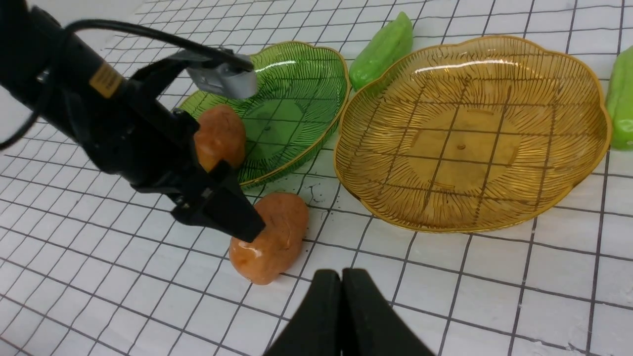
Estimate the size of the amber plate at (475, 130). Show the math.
Actual size ~ 24.7 cm
Opposite edges: (335, 161), (606, 111)
Size in the image = sqrt((606 - 335)**2 + (161 - 111)**2) = 276 px
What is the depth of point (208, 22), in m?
0.857
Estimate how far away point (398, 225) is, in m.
0.399
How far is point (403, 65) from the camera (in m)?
0.514
